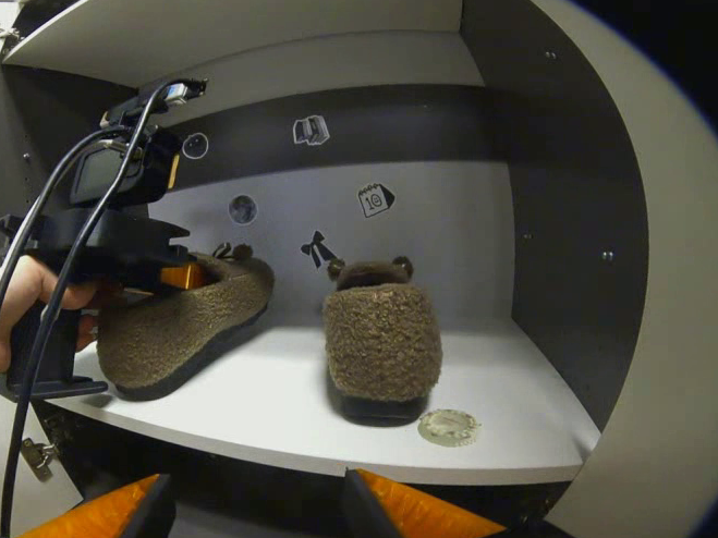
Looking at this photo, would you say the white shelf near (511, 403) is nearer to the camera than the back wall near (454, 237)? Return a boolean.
true
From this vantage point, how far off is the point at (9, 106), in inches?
The point at (9, 106) sits about 7.9 inches away.
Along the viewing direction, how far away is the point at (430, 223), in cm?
The camera is 40.8 centimetres from the point at (430, 223).
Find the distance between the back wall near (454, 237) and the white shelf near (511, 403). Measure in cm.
It's about 23.8 centimetres.
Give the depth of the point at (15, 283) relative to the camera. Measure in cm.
Somewhere near 12.5 centimetres.
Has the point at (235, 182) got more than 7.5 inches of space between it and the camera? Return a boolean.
true
